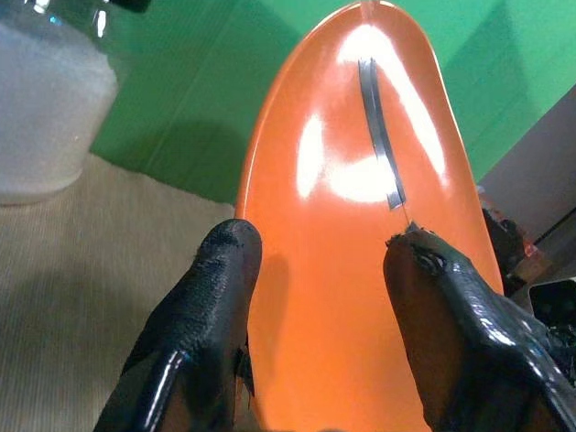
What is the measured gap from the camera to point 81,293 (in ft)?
0.72

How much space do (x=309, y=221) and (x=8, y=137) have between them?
0.18 meters

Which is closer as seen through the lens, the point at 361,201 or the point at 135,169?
the point at 361,201

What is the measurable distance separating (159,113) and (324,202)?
0.759 feet

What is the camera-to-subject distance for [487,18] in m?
0.41

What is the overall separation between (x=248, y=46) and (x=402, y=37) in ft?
0.52

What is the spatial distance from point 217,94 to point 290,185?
0.23m

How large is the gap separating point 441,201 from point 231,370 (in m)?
0.21

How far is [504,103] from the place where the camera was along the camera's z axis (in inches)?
19.86

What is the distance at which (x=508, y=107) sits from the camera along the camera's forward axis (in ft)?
1.68

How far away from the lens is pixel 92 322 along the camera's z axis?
0.21m

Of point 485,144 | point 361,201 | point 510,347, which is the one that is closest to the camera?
point 510,347

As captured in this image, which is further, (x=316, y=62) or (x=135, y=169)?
(x=135, y=169)

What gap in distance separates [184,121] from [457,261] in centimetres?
31.3

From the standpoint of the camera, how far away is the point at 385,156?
0.20m

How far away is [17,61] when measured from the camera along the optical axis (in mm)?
190

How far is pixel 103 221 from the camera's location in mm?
282

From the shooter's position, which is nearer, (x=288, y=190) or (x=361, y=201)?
(x=288, y=190)

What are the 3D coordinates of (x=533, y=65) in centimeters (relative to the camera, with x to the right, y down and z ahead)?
(32.0, -19.7, 47.9)

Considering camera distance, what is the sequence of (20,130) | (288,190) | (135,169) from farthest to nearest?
(135,169), (20,130), (288,190)

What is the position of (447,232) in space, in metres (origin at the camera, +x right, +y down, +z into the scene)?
(0.103, 0.010, 0.239)

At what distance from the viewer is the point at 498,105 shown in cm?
50.3

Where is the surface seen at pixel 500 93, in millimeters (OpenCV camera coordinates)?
(282, -162, 488)
